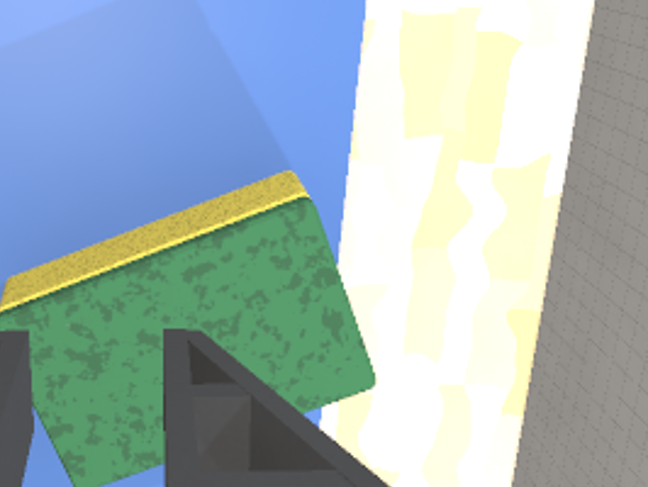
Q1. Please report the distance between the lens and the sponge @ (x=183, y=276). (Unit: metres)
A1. about 0.248 m

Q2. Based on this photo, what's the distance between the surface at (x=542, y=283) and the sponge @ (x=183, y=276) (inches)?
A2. about 4.5 in

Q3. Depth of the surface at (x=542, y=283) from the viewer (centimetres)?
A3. about 30.6 cm

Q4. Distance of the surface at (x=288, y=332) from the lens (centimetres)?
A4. about 25.8 cm

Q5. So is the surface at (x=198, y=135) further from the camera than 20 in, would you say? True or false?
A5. false

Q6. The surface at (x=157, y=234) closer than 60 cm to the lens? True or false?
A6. true

